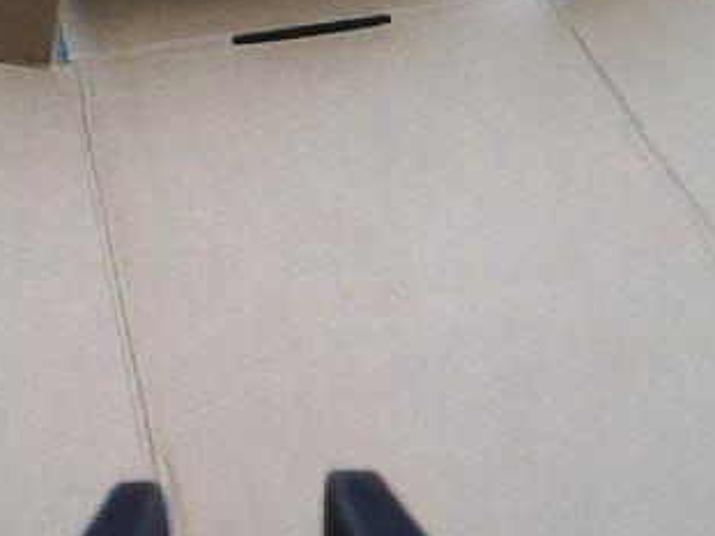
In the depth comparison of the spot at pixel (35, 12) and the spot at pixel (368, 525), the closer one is the spot at pixel (368, 525).
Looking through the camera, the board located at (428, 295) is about 341 millimetres away.
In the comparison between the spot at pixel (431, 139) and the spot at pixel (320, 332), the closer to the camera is the spot at pixel (320, 332).
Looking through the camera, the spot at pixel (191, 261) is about 345 millimetres away.
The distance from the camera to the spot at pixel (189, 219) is 357 millimetres.
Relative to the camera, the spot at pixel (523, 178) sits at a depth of 378 millimetres.
